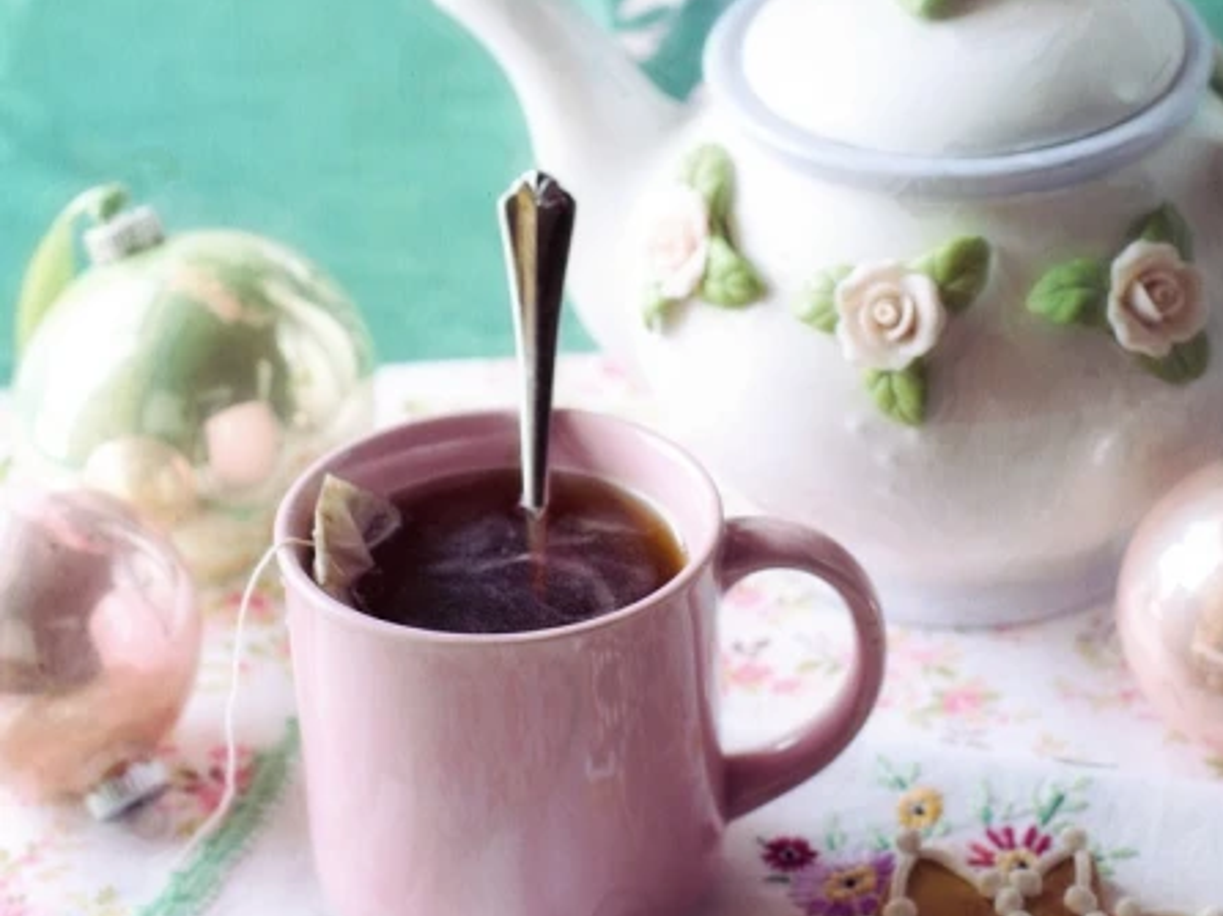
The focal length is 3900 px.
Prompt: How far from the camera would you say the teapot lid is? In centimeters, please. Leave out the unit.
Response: 80.1

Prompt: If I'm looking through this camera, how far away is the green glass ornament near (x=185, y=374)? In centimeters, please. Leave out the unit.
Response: 85.2

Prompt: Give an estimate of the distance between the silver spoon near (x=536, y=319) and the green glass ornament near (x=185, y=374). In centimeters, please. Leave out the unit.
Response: 13.0

